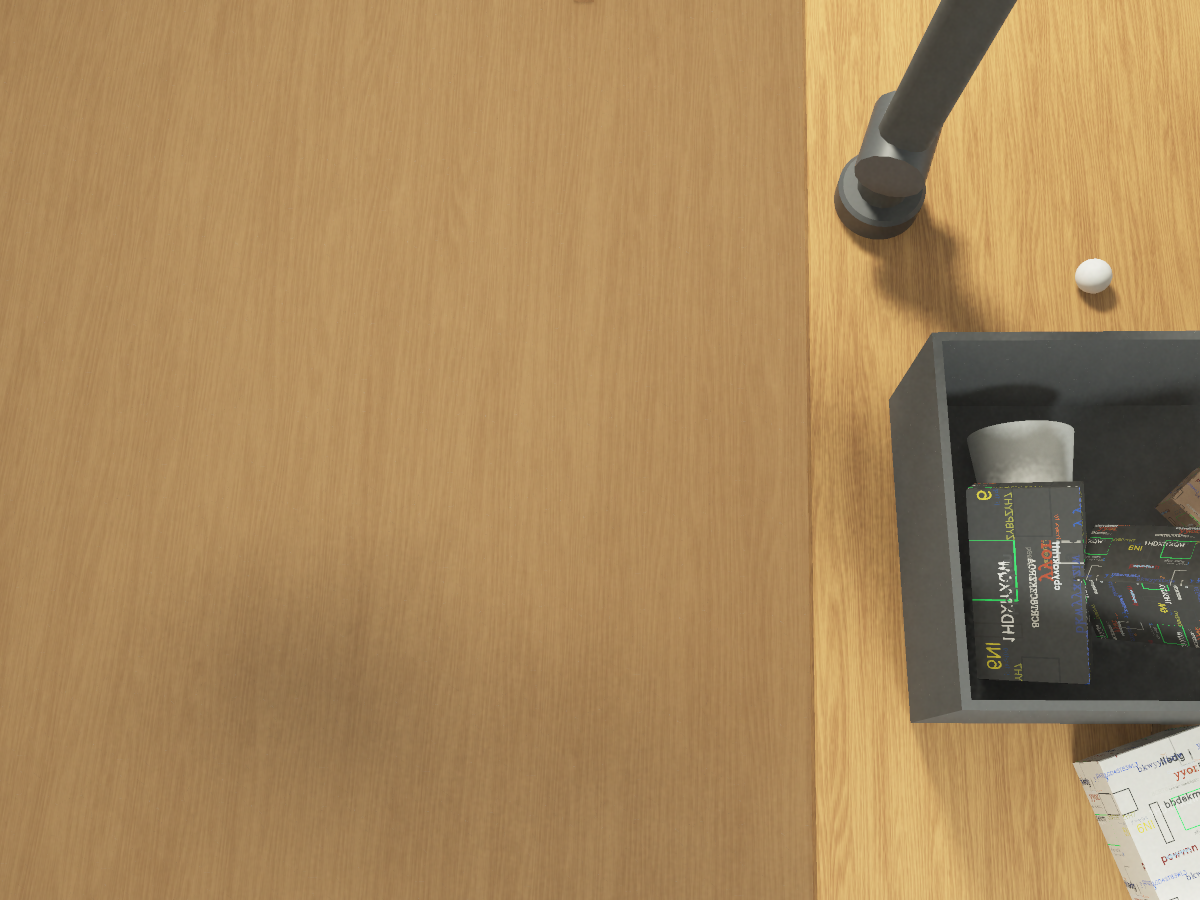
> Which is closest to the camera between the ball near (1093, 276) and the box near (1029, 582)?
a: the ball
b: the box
b
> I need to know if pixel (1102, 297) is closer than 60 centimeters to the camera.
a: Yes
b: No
b
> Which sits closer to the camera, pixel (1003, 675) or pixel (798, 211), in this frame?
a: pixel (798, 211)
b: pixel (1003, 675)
b
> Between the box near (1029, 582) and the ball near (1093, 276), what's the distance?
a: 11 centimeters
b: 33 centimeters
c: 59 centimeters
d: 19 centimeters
b
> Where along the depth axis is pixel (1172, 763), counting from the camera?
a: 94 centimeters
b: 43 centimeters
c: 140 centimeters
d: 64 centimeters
a
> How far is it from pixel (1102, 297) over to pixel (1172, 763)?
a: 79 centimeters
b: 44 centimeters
b
